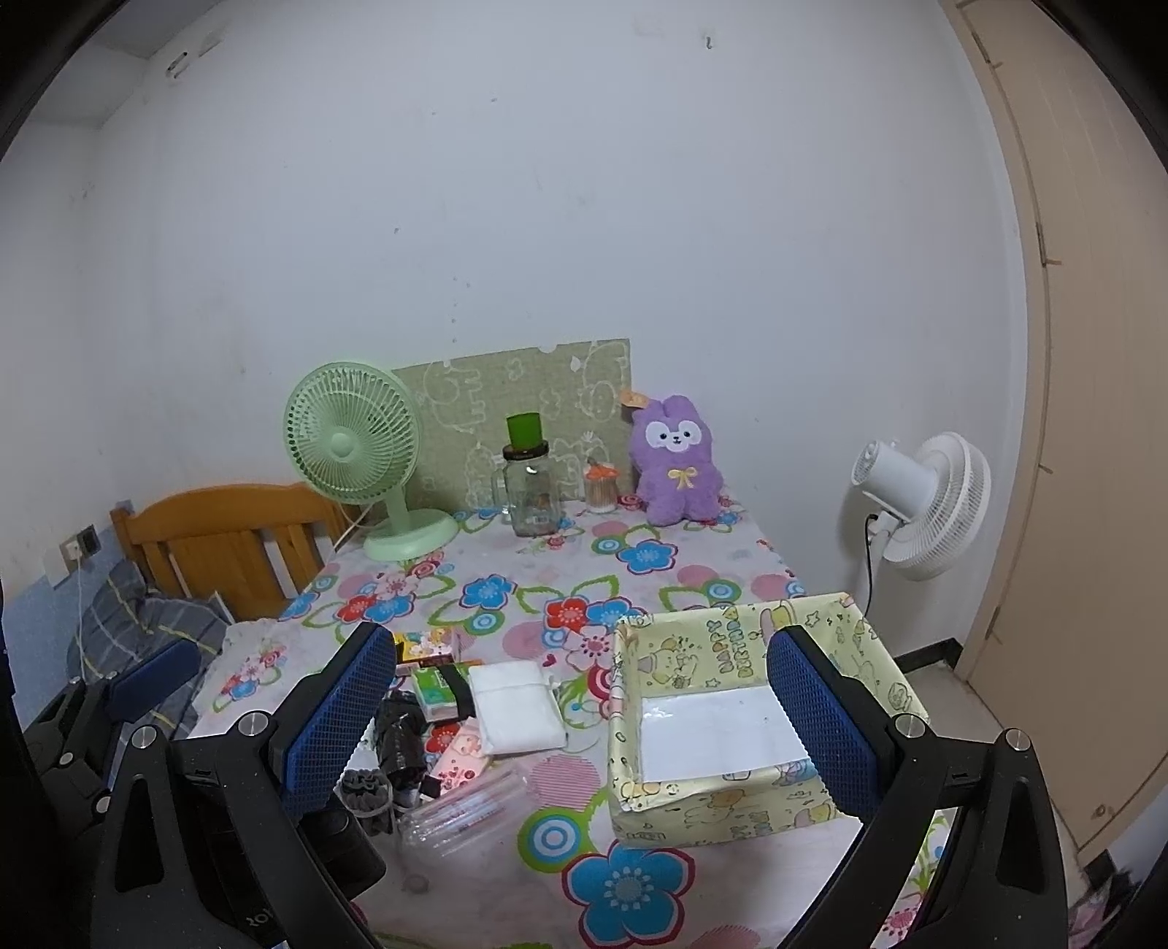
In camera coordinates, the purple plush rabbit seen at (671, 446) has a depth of 27 in.
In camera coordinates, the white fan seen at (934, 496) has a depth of 24 in.
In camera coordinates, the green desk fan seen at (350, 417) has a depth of 22 in.
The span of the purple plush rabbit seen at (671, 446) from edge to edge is 5 in.
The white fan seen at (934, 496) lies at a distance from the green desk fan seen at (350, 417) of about 37 in.
